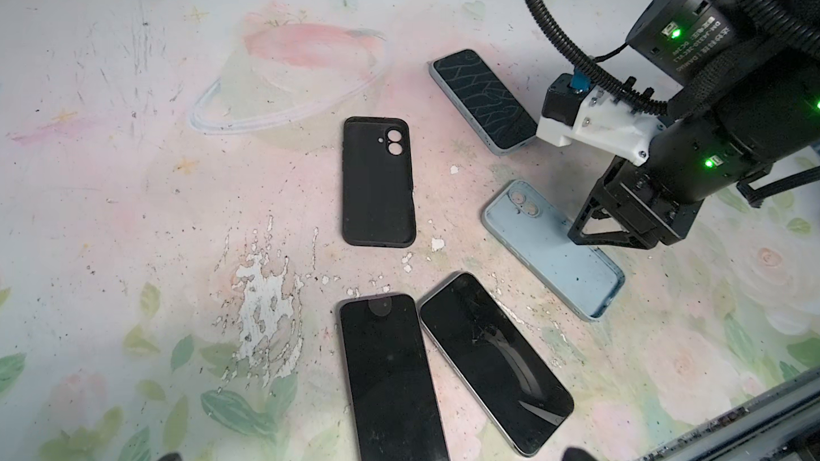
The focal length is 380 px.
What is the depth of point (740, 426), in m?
0.355
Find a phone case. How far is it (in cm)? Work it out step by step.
Location: (380, 207)
Edge pixels: (342, 182), (412, 182)
Apparent size = 412 - 342 = 70 px
Actual size: about 7.5 cm
Depth = focal length * actual size / apparent size = 380 * 7.5 / 70 = 40.7 cm
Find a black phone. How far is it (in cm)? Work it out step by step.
Location: (477, 92)
Edge pixels: (446, 56), (521, 146)
Apparent size = sqrt((521 - 446)^2 + (146 - 56)^2) = 117 px
Actual size: about 14.8 cm
Depth = focal length * actual size / apparent size = 380 * 14.8 / 117 = 48.1 cm
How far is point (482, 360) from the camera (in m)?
0.340
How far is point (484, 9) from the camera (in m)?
0.564
